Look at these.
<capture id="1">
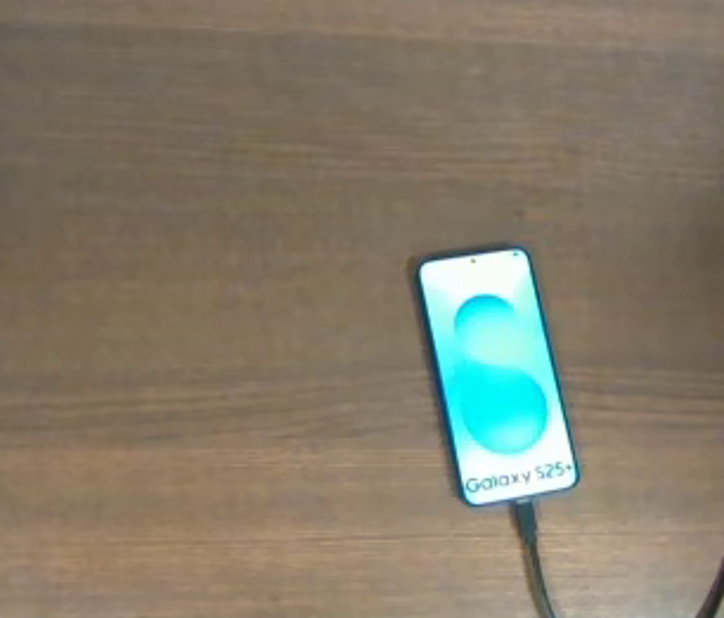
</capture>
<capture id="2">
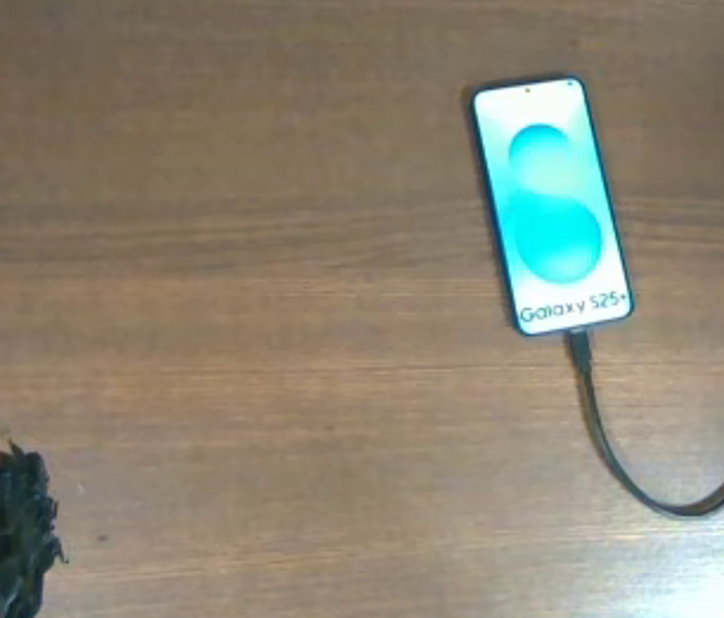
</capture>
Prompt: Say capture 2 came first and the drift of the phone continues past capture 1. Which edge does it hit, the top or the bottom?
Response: the bottom

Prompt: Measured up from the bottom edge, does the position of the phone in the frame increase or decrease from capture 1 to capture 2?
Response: increase

